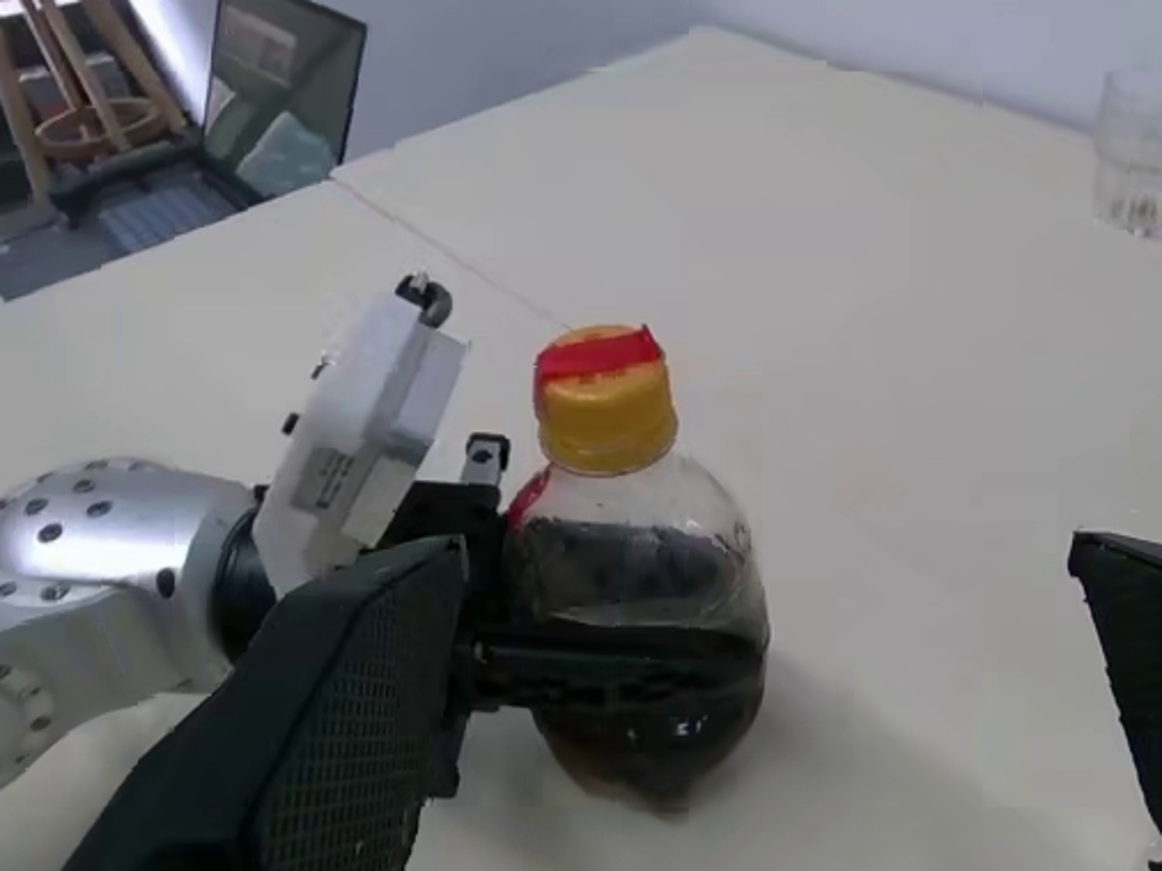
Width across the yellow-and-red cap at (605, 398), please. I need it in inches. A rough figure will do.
1 inch

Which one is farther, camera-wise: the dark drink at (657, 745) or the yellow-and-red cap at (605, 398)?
The dark drink

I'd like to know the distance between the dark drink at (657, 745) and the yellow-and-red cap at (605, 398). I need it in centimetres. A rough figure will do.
10 centimetres

